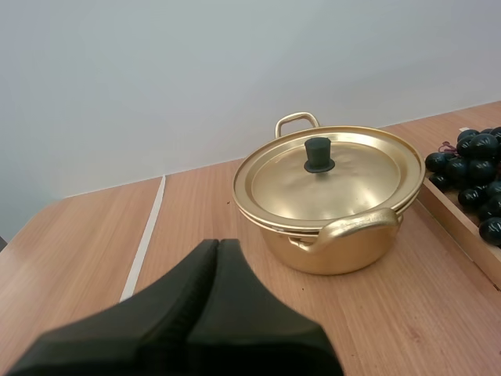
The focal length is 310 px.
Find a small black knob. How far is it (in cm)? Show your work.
Location: (318, 162)
Opposite edges: (319, 137), (319, 171)
Apparent span = 171 - 137 = 34 px
Actual span ≈ 3.1 cm
Distance = focal length × actual span / apparent span = 310 × 3.1 / 34 = 28.3 cm
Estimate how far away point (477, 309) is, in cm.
22.4
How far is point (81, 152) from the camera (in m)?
0.475
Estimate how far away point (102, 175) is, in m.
0.500
